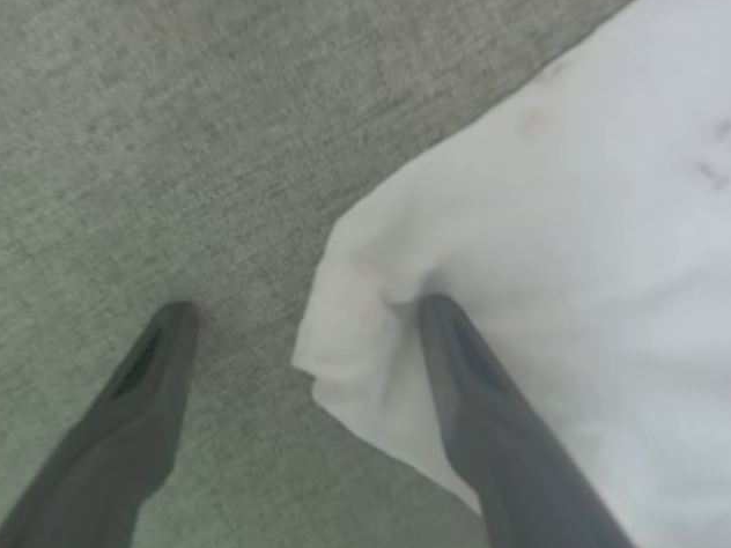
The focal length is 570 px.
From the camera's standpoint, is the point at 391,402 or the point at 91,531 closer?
the point at 91,531

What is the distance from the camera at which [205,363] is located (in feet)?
0.321

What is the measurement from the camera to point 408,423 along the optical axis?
100 mm

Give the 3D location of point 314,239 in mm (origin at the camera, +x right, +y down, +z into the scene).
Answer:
(-9, -6, 96)

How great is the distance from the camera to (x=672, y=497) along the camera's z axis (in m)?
0.106

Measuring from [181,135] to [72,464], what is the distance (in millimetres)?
53

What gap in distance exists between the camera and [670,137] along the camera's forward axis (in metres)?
0.094

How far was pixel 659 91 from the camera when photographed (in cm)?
9.3

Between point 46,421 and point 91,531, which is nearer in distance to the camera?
point 91,531

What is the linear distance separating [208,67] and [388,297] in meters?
0.048

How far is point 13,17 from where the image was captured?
0.092 metres

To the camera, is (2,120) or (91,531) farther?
(2,120)

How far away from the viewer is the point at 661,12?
0.092 m

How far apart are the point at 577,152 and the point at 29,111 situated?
0.300ft

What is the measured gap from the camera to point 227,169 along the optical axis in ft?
0.309

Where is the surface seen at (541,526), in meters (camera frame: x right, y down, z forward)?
(0.020, 0.029, 0.066)

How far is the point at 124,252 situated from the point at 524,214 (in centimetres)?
6.7

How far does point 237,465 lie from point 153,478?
0.072 ft

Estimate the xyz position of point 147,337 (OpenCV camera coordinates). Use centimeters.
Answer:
(-3.5, 1.0, 9.0)

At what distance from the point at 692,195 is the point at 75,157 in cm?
10.2

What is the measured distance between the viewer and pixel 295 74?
0.092 m
